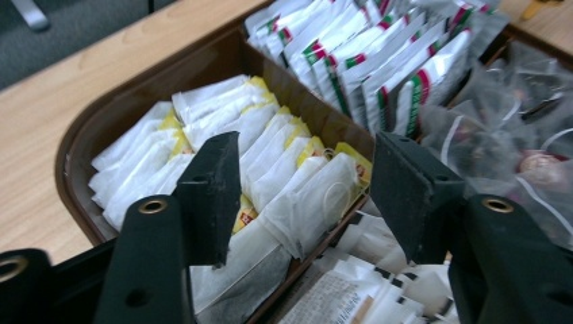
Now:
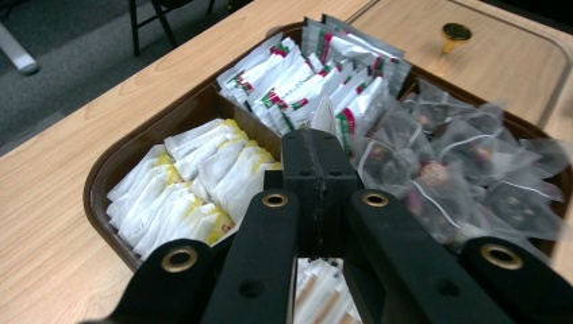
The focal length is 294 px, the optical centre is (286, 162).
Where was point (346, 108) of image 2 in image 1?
[421, 69]
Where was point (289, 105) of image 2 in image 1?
[340, 62]
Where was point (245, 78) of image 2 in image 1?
[280, 25]
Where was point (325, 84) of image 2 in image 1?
[386, 39]
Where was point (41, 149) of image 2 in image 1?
[23, 100]
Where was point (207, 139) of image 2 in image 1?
[227, 101]
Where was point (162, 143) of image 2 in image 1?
[170, 101]
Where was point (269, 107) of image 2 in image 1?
[312, 63]
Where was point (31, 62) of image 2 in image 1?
[42, 19]
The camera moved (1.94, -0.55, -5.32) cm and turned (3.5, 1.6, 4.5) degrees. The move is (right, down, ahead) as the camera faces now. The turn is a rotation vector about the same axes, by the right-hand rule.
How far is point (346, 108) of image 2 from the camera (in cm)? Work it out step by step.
Same point in image 1: (421, 69)
Lens distortion: small
Without the rotation = (421, 69) rotated by (-3.5, -1.6, -4.5) degrees = (402, 80)
Disparity in x = 402 - 346 = 56 px
Pixels from centre = 402 - 286 = 116 px
Depth = (focal length · move right - pixels from centre · move ahead) / disparity = (294 · 1.94 - 116 · (-5.32)) / 56 = (570.36 - (-617.12)) / 56 = 1187.48 / 56 = 21.2 cm
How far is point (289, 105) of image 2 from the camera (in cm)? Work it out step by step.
Same point in image 1: (340, 62)
Lens distortion: small
Without the rotation = (340, 62) rotated by (-3.5, -1.6, -4.5) degrees = (324, 79)
Disparity in x = 324 - 289 = 35 px
Pixels from centre = 324 - 286 = 38 px
Depth = (focal length · move right - pixels from centre · move ahead) / disparity = (294 · 1.94 - 38 · (-5.32)) / 35 = (570.36 - (-202.16)) / 35 = 772.52 / 35 = 22.1 cm
